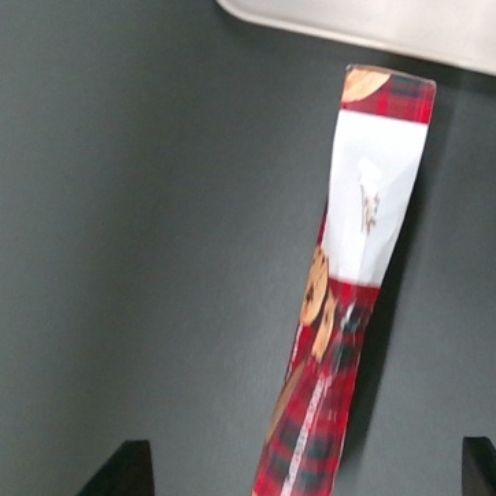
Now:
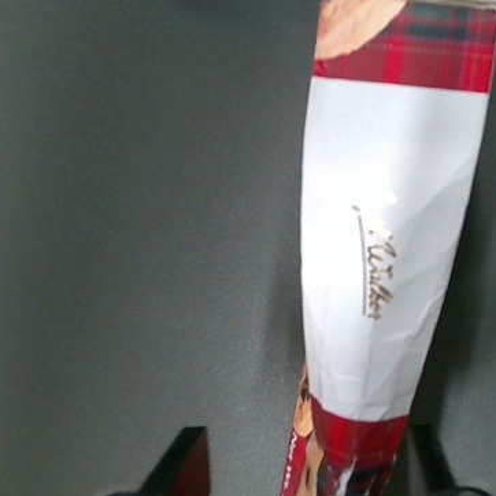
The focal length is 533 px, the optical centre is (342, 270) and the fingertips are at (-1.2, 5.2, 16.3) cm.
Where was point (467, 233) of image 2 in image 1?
[416, 200]
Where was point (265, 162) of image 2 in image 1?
[288, 147]
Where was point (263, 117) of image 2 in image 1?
[289, 118]
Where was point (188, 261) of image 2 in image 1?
[232, 209]
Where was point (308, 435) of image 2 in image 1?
[324, 298]
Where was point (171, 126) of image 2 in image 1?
[225, 119]
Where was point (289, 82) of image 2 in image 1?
[307, 96]
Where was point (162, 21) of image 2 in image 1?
[221, 48]
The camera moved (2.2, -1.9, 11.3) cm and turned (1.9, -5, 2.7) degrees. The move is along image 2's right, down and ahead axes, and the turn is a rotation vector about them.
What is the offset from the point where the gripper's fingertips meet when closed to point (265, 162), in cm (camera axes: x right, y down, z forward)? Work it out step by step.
In image 1: (288, 147)
Lens distortion: small
Without the rotation = (288, 147) rotated by (-1.9, 5, -2.7) degrees = (330, 168)
Shift in x = 330 - 265 = 65 px
Pixels from centre = 330 - 342 = -12 px
Depth = (focal length · move right - pixels from centre · move ahead) / shift = (533 · 2.2 - (-12) · 11.3) / 65 = (1172.6 - (-135.6)) / 65 = 1308.2 / 65 = 20.1 cm
Right of the camera = (x - centre x) · depth / focal length = (265 - 342) · 20.1 / 533 = -2.9 cm
Down from the camera = (y - centre y) · depth / focal length = (162 - 270) · 20.1 / 533 = -4.1 cm
Offset = (right, down, depth) - fingertips = (-2.9, -4.1, 20.1) - (-1.2, 5.2, 16.3) = (-1.7, -9.3, 3.8) cm
Would the fingertips close on that exact spot? no
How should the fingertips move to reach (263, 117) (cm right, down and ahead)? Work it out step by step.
In image 1: (289, 118)
Lens distortion: small
Without the rotation = (289, 118) rotated by (-1.9, 5, -2.7) degrees = (329, 139)
Shift in x = 329 - 263 = 66 px
Pixels from centre = 329 - 342 = -13 px
Depth = (focal length · move right - pixels from centre · move ahead) / shift = (533 · 2.2 - (-13) · 11.3) / 66 = (1172.6 - (-146.9)) / 66 = 1319.5 / 66 = 20.0 cm
Right of the camera = (x - centre x) · depth / focal length = (263 - 342) · 20.0 / 533 = -3.0 cm
Down from the camera = (y - centre y) · depth / focal length = (117 - 270) · 20.0 / 533 = -5.7 cm
Offset = (right, down, depth) - fingertips = (-3.0, -5.7, 20.0) - (-1.2, 5.2, 16.3) = (-1.8, -10.9, 3.7) cm
Would the fingertips close on that exact spot? no
